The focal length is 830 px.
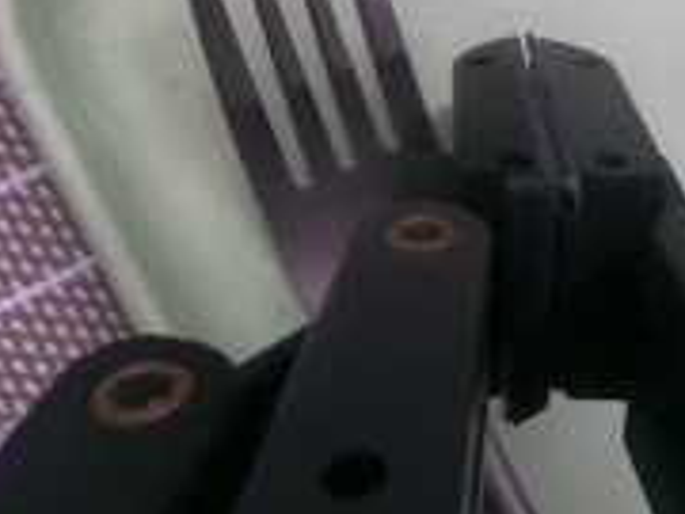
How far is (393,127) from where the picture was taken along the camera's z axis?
10.1 cm

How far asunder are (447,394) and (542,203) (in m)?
0.03

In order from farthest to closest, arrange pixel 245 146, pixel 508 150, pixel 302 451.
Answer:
pixel 245 146, pixel 508 150, pixel 302 451

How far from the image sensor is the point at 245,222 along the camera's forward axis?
103 millimetres

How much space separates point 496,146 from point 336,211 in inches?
0.98

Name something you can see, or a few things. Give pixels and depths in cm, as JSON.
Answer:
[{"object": "fork", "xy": [336, 199], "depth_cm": 10.1}]

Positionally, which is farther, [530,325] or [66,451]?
[530,325]

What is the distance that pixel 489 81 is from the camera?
0.303ft

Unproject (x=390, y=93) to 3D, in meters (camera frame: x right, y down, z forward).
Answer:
(0.006, -0.021, 0.104)

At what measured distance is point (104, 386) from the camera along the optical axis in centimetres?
6.8

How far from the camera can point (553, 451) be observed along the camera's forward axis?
0.11 m

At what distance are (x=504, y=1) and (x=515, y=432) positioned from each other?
0.186 feet

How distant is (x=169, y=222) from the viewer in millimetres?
101

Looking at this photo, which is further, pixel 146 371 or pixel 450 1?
pixel 450 1

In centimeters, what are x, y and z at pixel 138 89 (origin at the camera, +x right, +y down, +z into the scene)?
(-2.4, -2.0, 10.2)

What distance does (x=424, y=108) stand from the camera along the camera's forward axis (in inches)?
4.03

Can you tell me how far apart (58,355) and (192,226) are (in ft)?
0.07

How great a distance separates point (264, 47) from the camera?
0.342ft
